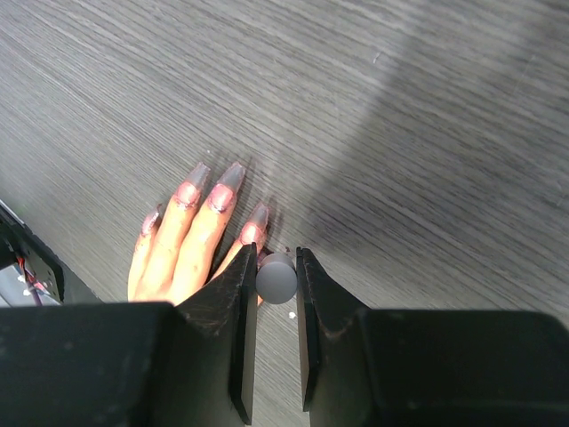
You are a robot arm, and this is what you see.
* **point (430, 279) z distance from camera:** 131 millimeters
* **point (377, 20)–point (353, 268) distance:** 94 millimeters
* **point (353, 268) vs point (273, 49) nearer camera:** point (273, 49)
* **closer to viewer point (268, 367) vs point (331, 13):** point (331, 13)
